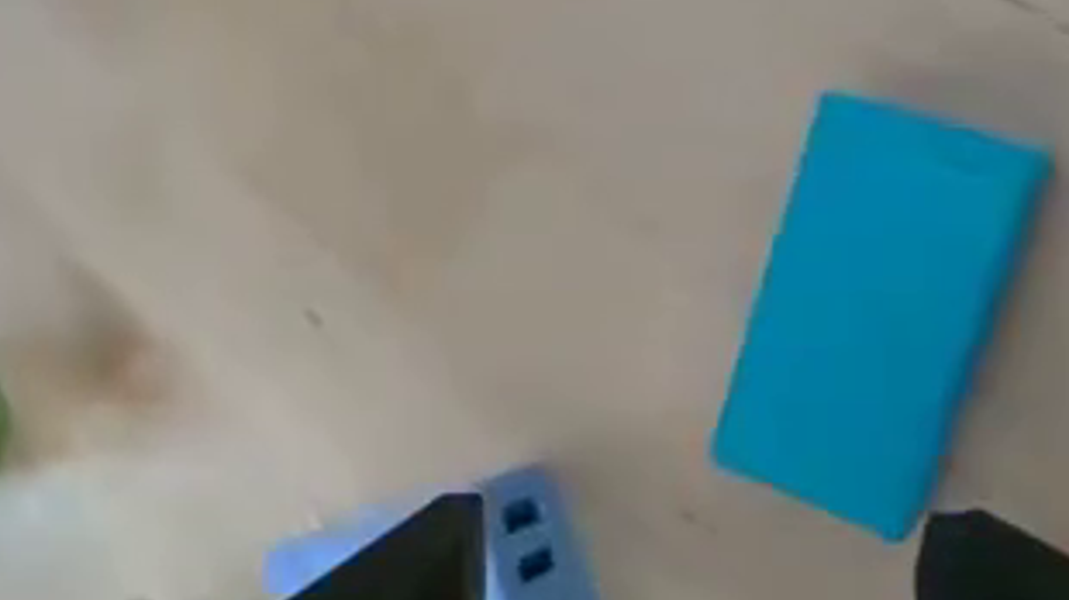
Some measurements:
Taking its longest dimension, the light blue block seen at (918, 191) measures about 6 cm.
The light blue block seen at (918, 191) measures 3 cm across.
